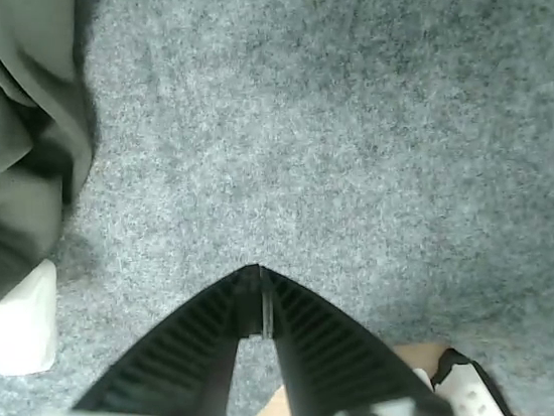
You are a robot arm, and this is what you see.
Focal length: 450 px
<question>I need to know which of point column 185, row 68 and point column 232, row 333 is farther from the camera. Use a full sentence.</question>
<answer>Depth comparison of point column 185, row 68 and point column 232, row 333: the farther is point column 185, row 68.</answer>
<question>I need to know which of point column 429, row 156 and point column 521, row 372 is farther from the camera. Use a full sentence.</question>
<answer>Depth comparison of point column 429, row 156 and point column 521, row 372: the farther is point column 521, row 372.</answer>
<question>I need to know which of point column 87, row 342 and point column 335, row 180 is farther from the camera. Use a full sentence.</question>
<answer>Depth comparison of point column 87, row 342 and point column 335, row 180: the farther is point column 87, row 342.</answer>
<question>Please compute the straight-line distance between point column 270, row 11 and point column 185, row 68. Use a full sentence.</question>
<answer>The straight-line distance between point column 270, row 11 and point column 185, row 68 is 41 mm.</answer>
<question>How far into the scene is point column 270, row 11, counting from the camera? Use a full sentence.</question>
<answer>Measured from the camera, point column 270, row 11 is 176 mm away.</answer>
